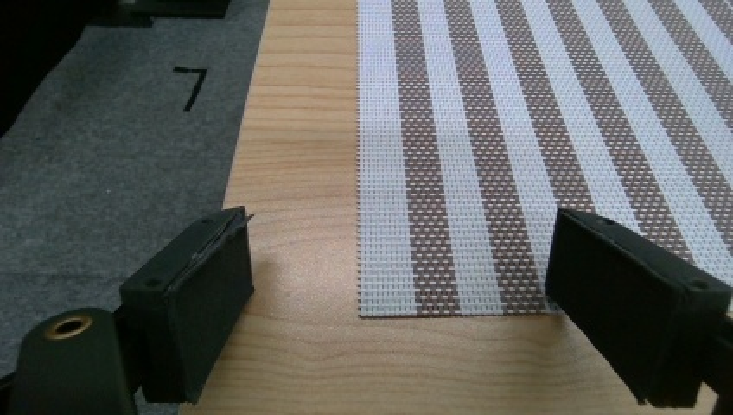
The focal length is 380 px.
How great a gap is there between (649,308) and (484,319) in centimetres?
4.2

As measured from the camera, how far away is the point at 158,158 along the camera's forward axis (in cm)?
93.9

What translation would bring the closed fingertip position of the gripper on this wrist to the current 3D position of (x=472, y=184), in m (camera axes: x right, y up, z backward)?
(0.024, 0.015, -0.005)

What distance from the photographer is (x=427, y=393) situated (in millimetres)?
91

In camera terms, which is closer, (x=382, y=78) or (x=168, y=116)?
(x=382, y=78)

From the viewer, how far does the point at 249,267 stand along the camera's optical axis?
0.316ft

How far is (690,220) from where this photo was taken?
0.370ft

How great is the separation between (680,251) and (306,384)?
0.111 meters

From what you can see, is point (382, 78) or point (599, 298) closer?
point (599, 298)

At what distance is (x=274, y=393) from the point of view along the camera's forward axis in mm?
91

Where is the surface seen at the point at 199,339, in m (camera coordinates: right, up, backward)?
(-0.030, -0.024, -0.068)

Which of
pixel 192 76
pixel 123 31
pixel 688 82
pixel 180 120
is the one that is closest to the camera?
pixel 688 82

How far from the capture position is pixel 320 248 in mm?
109

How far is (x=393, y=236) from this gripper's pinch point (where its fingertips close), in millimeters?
4

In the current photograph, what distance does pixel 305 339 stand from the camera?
0.318 feet

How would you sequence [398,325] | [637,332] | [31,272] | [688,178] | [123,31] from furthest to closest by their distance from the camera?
[123,31], [31,272], [688,178], [398,325], [637,332]

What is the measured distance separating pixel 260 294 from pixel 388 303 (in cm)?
3.5

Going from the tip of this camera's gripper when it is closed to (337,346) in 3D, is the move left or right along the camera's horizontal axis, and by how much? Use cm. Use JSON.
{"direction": "left", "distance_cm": 1.7}

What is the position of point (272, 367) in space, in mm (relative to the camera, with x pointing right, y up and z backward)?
(-24, -40, -94)

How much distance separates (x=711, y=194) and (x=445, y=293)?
9.3 centimetres

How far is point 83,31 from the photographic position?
1178 mm

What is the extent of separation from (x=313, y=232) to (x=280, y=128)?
0.041 m

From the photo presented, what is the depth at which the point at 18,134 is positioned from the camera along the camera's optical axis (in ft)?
3.208

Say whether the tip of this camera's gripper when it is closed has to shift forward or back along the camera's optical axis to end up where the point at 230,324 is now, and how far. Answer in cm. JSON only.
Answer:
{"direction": "back", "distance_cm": 3.4}

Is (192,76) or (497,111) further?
(192,76)

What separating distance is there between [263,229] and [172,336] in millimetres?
52

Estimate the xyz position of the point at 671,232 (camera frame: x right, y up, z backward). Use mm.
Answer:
(91, -7, -111)
